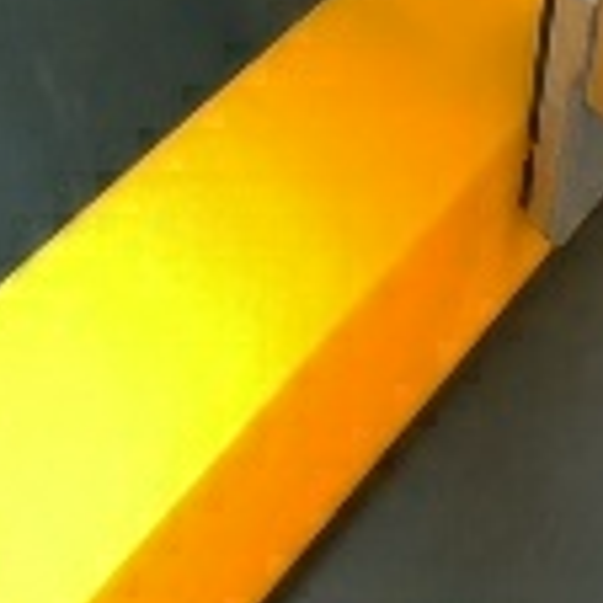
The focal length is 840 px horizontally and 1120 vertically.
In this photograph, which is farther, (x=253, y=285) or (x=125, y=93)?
(x=125, y=93)

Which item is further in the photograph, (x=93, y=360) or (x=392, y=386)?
(x=392, y=386)

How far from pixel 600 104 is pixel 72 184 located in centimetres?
10.3

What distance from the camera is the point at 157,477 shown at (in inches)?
4.49

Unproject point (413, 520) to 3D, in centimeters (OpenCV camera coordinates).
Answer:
(2.0, 2.9, 14.6)

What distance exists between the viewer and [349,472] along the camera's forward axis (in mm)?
150

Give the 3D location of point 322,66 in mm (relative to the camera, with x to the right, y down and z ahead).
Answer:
(4, -30, 142)

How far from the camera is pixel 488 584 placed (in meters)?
0.139

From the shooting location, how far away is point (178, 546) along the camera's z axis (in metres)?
0.119

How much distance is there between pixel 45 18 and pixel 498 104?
89 millimetres

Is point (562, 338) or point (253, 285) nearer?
point (253, 285)

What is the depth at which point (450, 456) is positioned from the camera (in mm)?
150

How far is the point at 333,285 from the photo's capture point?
0.407ft

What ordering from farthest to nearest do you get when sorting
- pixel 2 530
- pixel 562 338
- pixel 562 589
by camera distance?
1. pixel 562 338
2. pixel 562 589
3. pixel 2 530

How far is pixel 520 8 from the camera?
0.144 m

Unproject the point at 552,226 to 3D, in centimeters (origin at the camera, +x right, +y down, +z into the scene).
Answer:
(4.3, -1.0, 13.8)

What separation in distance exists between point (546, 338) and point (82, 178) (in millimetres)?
94

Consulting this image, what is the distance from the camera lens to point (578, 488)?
14.4 centimetres

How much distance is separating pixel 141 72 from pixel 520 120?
81mm

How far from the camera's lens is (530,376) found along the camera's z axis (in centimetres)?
15.5

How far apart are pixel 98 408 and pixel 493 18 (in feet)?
0.267

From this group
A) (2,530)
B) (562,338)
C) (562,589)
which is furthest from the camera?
(562,338)
